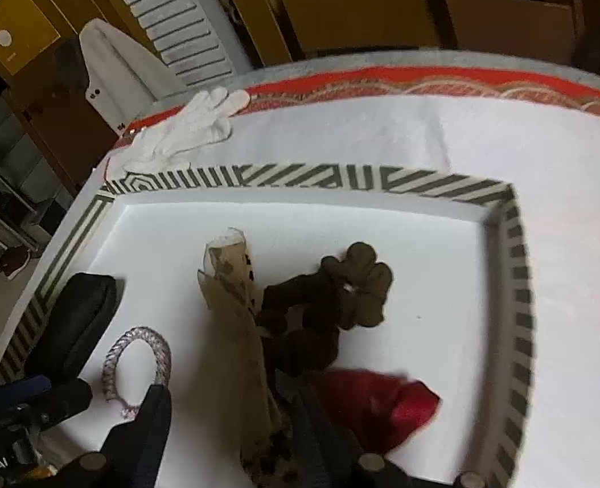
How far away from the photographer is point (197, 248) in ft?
0.818

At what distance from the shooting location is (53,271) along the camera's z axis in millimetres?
241

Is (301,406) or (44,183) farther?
(44,183)

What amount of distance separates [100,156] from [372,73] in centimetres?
87.9

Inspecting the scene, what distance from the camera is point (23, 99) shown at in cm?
72.9

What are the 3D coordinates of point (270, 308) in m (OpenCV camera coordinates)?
(-0.015, 0.034, 0.181)

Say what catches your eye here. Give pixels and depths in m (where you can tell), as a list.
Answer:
- tan leopard-print bow (243, 338)
- red bow (380, 406): 0.138 m
- brown scrunchie (329, 306): 0.174 m

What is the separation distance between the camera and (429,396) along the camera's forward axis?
0.423 feet

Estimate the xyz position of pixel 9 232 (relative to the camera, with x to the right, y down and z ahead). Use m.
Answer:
(-1.753, -0.160, 1.612)

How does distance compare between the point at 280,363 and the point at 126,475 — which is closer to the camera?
the point at 126,475

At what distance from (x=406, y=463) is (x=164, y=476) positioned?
0.130 metres

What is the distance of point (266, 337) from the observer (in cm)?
16.3

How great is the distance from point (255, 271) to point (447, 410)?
5.57 inches

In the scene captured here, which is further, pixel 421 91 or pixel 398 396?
pixel 421 91

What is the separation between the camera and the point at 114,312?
231mm

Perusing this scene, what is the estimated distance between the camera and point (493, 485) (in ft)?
0.324

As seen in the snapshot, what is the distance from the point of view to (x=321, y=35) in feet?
2.431

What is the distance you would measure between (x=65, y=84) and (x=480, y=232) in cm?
99.1
